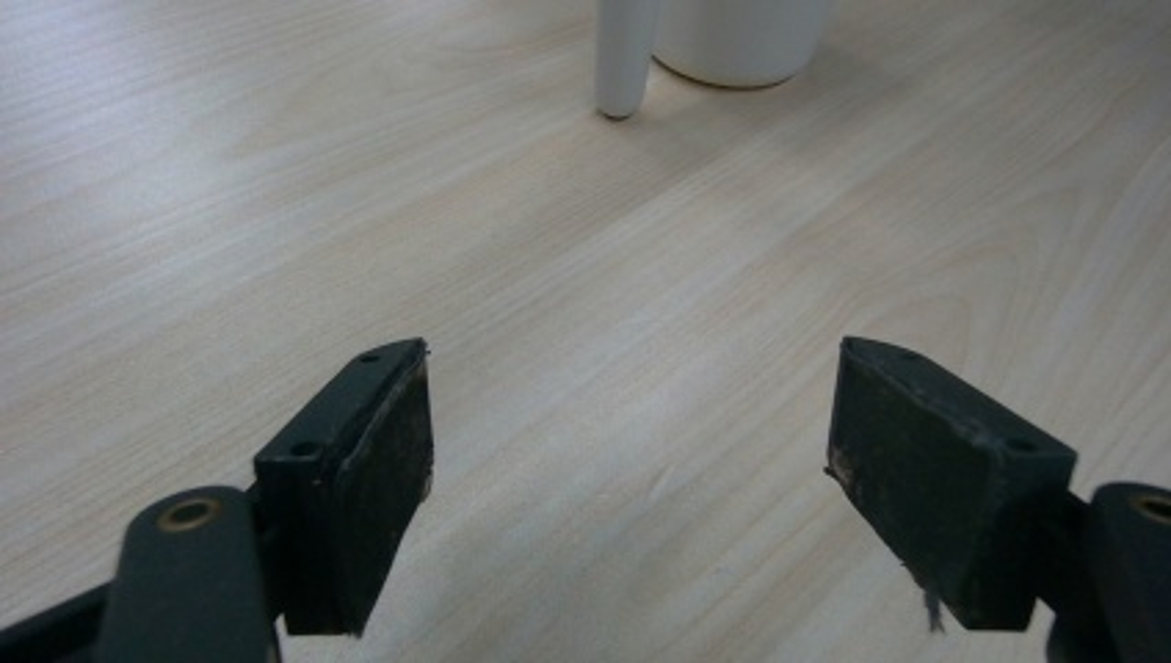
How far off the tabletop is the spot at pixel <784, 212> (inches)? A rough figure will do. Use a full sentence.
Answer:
Measured up from the tabletop, the spot at pixel <784, 212> is at 0 in.
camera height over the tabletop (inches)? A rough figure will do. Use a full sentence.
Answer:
The lens's height over the tabletop is 5 in.
